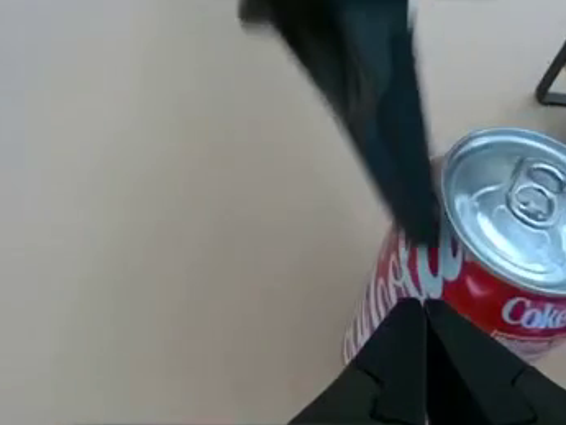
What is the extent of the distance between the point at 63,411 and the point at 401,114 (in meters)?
0.167

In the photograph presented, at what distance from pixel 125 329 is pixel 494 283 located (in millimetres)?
158

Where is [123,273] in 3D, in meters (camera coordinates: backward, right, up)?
(-0.246, -0.068, -0.027)

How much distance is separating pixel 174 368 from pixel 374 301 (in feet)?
0.306

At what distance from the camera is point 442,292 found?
140 millimetres

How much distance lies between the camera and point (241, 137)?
0.987 ft

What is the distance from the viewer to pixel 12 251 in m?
0.247

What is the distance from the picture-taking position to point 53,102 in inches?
11.81

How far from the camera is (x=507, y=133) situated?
15.1cm

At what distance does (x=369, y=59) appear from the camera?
132 mm

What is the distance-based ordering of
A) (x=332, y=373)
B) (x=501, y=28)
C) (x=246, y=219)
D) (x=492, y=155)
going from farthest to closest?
(x=501, y=28), (x=246, y=219), (x=332, y=373), (x=492, y=155)

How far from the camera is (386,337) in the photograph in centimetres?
8.2

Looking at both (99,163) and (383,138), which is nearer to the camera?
(383,138)

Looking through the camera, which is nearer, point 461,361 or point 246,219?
point 461,361

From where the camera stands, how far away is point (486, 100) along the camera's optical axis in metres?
0.344

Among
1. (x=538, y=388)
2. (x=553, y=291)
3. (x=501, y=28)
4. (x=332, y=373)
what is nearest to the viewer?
(x=538, y=388)

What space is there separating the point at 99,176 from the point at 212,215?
5.7 cm

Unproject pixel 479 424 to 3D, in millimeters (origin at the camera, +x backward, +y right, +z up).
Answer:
(-62, 24, -26)

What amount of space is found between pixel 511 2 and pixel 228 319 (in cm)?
35.1

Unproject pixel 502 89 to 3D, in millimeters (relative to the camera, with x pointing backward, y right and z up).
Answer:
(-353, 153, 86)

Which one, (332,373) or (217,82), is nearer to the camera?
(332,373)

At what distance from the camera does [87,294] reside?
0.784 ft

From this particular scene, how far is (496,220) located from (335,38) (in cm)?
6.3
